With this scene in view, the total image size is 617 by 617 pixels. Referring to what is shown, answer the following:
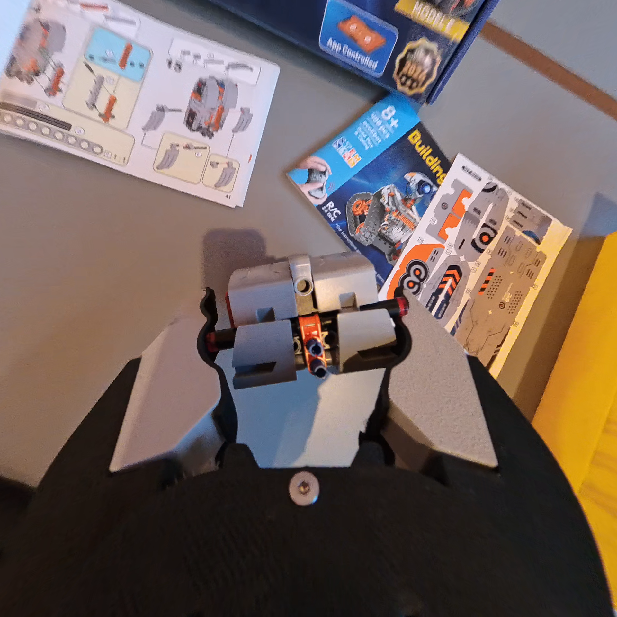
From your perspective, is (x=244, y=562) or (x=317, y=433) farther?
(x=317, y=433)

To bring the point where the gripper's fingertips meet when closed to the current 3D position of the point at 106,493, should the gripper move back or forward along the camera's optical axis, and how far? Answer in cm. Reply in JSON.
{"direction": "back", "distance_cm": 10.0}

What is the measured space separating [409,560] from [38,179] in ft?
0.964

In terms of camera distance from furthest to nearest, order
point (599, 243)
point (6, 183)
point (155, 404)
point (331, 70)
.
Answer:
point (599, 243) → point (331, 70) → point (6, 183) → point (155, 404)

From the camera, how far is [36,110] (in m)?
0.185

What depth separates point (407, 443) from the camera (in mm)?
66

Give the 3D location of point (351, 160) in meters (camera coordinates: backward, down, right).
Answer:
(-0.216, -0.124, 0.036)

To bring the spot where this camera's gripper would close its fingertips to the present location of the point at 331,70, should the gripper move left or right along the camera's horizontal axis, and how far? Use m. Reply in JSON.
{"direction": "right", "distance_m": 0.021}

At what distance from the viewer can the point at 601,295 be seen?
22.7 cm

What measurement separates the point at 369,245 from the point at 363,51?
0.451ft

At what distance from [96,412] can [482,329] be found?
26.6 centimetres

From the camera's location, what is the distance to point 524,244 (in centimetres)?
23.8

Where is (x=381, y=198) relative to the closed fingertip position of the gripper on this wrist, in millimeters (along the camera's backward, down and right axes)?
(-68, -81, 64)

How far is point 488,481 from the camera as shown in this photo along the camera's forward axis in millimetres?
55

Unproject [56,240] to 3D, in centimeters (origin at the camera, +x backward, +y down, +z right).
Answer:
(-19.0, -5.0, -18.5)

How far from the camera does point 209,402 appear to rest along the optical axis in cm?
7.1

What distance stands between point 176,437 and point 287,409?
15.4 centimetres

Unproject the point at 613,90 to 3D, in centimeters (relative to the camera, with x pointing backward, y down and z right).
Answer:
(-25.9, -21.8, 30.6)

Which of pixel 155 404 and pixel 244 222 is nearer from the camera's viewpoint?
pixel 155 404

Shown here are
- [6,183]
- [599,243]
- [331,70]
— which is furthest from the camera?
[599,243]

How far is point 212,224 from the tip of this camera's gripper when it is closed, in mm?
105

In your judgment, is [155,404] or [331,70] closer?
[155,404]

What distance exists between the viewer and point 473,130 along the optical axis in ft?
0.780

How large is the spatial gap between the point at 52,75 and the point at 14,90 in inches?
1.09

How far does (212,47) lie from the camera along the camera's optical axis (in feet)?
0.685

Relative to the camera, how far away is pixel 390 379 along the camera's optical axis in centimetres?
7.8

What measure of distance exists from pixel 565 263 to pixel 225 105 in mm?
332
